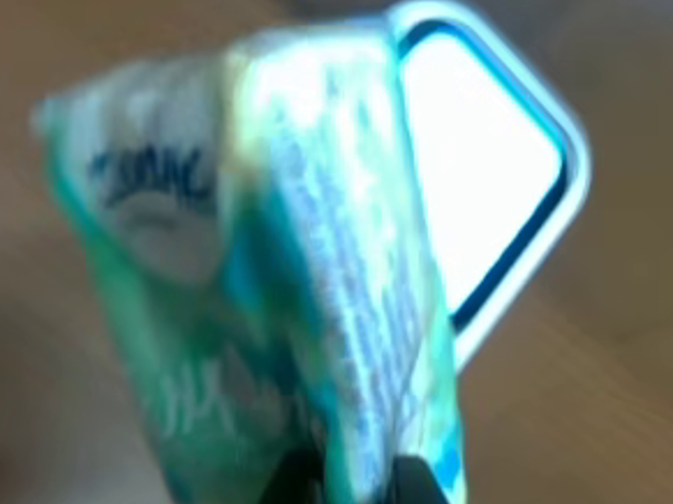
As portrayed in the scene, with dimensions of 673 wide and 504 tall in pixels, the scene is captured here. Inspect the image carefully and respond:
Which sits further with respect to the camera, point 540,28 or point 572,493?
point 572,493

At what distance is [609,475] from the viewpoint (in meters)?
0.324

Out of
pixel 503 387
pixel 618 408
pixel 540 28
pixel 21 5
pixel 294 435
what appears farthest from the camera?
pixel 618 408

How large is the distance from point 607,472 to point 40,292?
0.242 meters

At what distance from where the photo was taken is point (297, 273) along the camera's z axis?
0.084 metres

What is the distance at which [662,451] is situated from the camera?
1.137ft

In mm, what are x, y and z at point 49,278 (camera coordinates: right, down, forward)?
(-83, 8, 223)

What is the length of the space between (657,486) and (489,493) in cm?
10.3

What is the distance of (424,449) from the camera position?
101 mm

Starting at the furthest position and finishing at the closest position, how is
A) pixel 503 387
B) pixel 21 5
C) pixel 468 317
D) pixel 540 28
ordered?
pixel 503 387 → pixel 540 28 → pixel 21 5 → pixel 468 317

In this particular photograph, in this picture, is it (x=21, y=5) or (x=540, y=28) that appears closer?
(x=21, y=5)

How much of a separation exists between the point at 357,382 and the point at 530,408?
24.2 centimetres

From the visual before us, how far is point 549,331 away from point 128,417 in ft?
0.617

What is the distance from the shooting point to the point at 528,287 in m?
0.331

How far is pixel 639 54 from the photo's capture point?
260mm

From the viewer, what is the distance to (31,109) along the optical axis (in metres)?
0.234

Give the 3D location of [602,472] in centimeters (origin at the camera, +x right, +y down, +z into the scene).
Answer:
(11.5, 9.5, 32.1)

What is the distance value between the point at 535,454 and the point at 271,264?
0.250 meters

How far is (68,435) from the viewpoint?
21.4cm

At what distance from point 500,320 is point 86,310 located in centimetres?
16.9

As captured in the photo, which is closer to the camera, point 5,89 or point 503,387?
point 5,89

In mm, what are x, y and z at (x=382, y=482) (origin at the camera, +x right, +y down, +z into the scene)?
(5, 26, 87)

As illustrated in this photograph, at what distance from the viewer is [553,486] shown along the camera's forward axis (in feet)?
0.999
